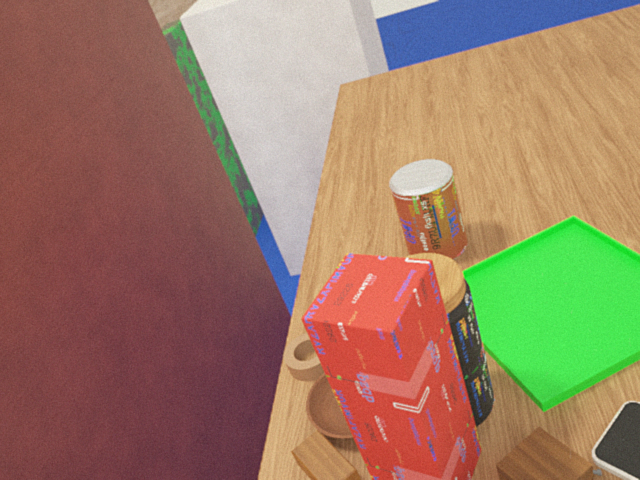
The estimated depth of the tray near (x=559, y=310) from the camera is six hundred one millimetres.
The estimated depth of the can near (x=429, y=208) from the camera is six hundred seventy-two millimetres.
The estimated depth of the box near (x=395, y=368) from the camera is three hundred seventy-two millimetres.
The estimated depth of pixel (x=399, y=193) from the camera is six hundred seventy-six millimetres.
The estimated depth of pixel (x=500, y=473) from the camera is four hundred forty-two millimetres.
